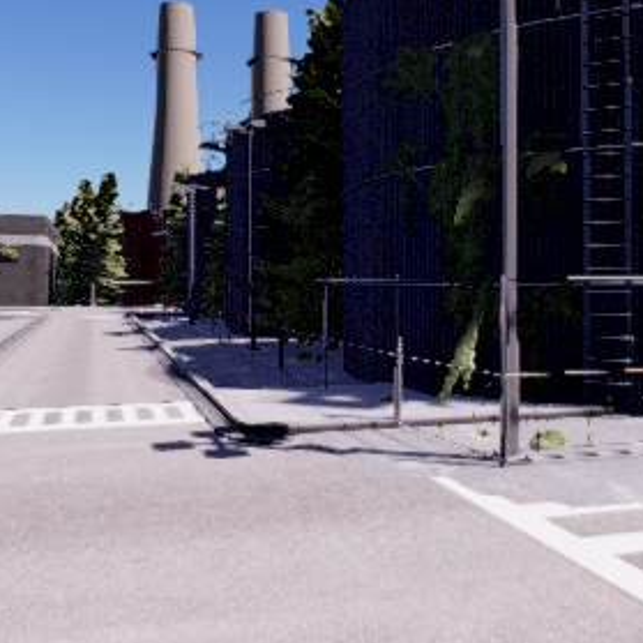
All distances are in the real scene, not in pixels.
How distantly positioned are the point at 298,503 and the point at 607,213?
10528mm

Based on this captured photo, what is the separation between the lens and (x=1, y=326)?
53.9 meters

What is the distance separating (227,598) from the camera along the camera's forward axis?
755cm

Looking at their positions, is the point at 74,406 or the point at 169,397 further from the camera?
the point at 169,397

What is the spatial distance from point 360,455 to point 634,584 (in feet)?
19.5

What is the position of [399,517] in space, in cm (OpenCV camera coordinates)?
(103, 259, 1015)

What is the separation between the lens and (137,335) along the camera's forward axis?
4370cm

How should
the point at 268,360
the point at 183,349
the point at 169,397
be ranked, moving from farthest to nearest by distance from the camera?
the point at 183,349, the point at 268,360, the point at 169,397

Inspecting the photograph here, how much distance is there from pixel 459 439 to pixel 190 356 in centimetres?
2021

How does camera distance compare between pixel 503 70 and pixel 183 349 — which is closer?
pixel 503 70

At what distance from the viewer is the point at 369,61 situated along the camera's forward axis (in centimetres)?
2165

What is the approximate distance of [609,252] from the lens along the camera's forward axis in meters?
17.0

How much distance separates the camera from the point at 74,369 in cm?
2653

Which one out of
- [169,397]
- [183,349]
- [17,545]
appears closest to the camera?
[17,545]

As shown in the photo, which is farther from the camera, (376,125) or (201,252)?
(201,252)

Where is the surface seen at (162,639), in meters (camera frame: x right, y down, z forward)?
(-1.43, 2.80, 6.68)

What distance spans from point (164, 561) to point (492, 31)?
14927 mm

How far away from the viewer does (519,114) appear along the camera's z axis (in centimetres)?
1774

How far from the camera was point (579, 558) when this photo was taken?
873cm

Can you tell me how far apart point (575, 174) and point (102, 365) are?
18.6 meters

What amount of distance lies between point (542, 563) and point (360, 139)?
1628 cm

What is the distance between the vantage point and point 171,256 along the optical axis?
237 feet

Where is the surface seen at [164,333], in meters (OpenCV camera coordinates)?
(-10.08, 0.63, 46.75)
